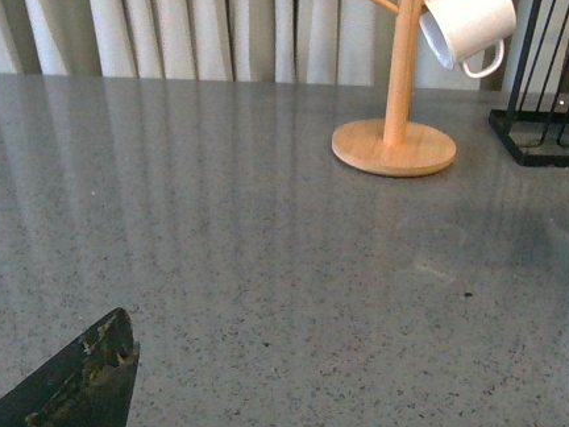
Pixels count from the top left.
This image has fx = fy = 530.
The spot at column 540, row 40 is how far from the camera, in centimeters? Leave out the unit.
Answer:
55.2
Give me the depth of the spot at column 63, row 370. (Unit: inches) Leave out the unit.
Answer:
3.1
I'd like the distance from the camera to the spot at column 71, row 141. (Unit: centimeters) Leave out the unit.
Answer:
54.0
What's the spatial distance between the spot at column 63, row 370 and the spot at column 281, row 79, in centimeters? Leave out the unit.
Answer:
68.5
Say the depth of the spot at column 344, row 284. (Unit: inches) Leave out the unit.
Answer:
13.6
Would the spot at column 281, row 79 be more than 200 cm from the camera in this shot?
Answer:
no
